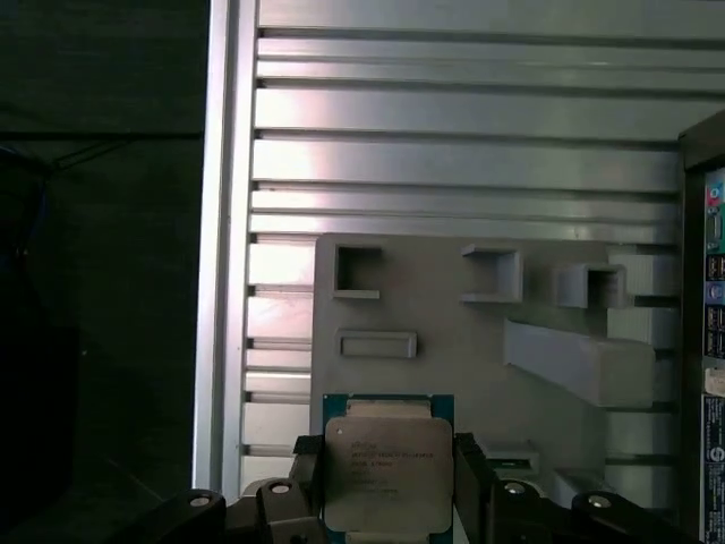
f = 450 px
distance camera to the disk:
not in view
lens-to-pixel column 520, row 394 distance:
32.9 cm
